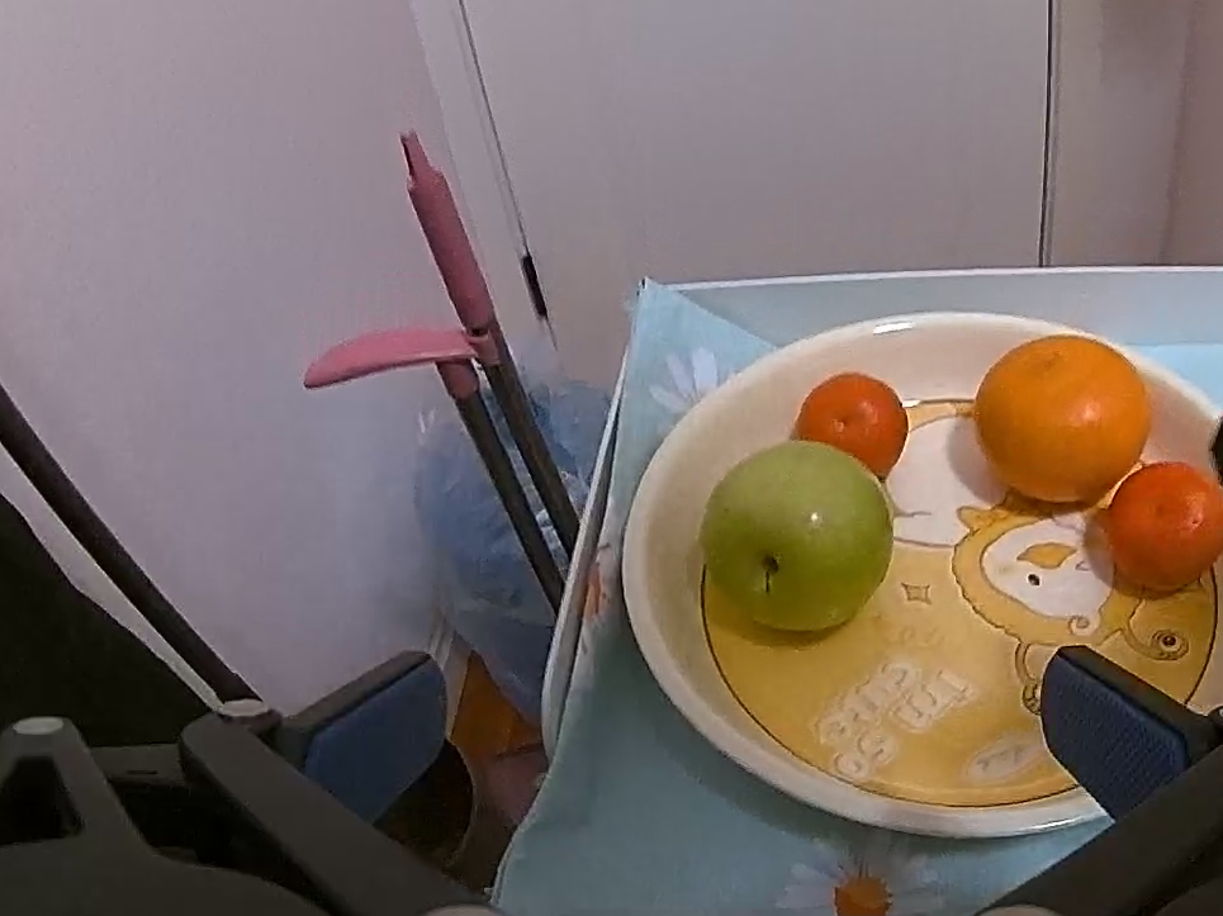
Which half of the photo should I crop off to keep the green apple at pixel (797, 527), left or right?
left
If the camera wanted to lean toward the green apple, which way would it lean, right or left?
right
